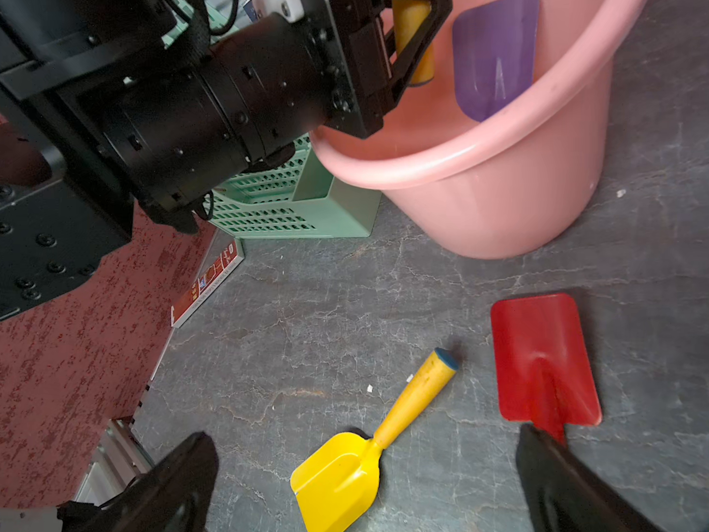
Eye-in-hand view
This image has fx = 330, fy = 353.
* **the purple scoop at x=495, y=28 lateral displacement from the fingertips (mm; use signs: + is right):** 105
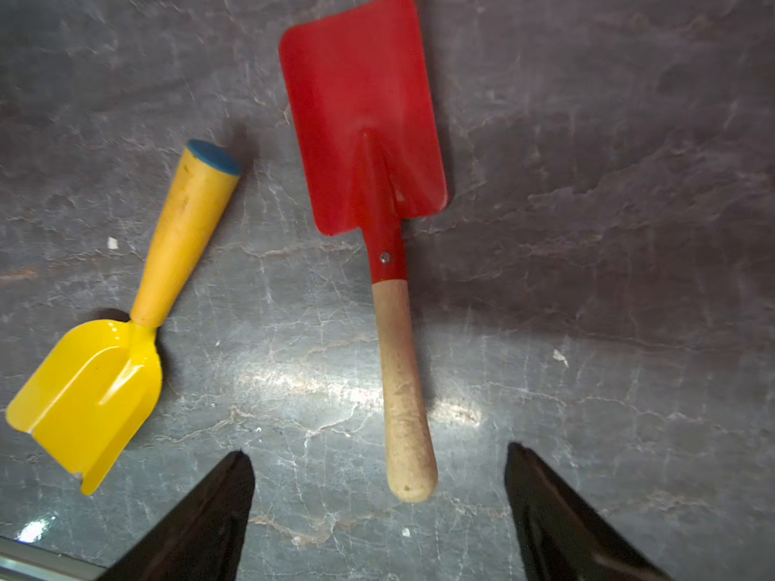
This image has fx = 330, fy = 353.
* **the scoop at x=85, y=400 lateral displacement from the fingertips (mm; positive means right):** -179
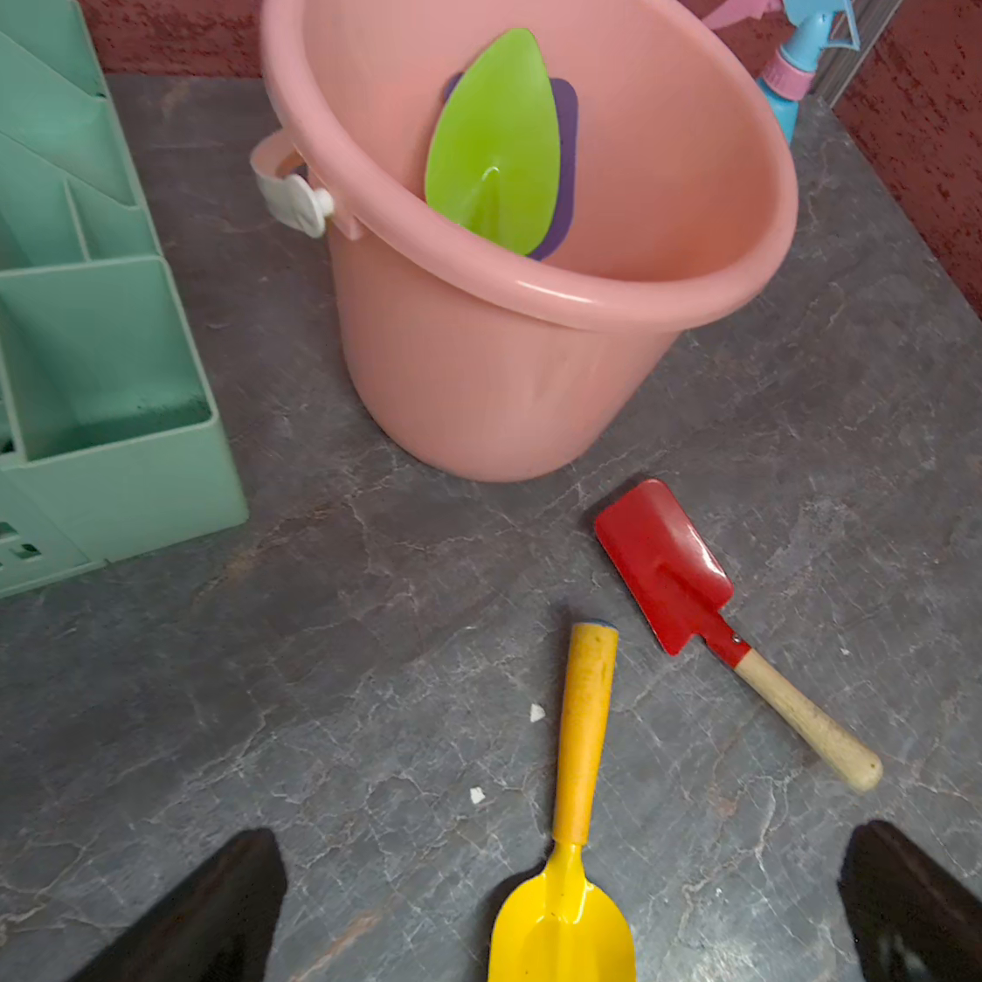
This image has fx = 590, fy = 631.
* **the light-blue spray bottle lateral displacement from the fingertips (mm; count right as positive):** 142
